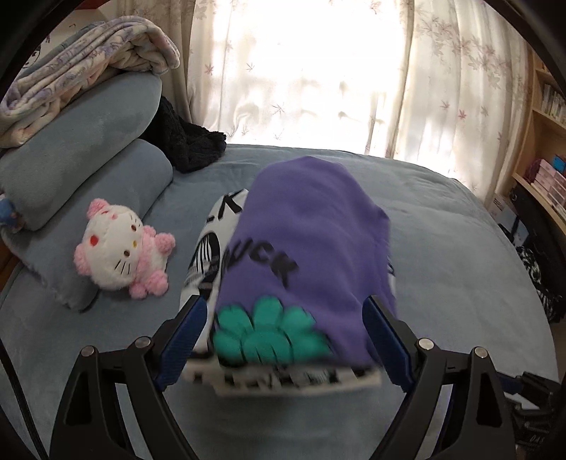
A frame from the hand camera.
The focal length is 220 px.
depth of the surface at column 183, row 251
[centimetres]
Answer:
45.2
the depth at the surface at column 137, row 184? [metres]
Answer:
0.496
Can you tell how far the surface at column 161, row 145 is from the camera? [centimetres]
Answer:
68.8
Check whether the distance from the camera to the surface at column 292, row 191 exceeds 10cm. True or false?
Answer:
true
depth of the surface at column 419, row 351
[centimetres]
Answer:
6.4
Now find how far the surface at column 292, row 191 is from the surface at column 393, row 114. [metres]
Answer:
0.880
